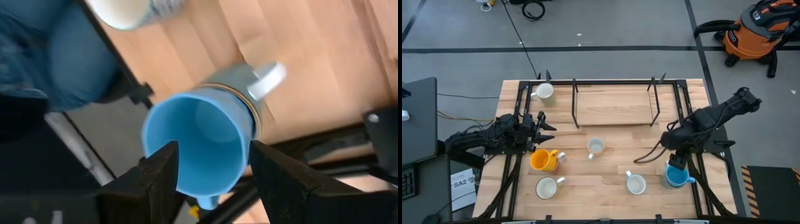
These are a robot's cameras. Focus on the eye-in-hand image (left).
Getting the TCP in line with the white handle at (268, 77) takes 0.054 m right and 0.022 m up.
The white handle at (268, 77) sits 0.184 m from the camera.
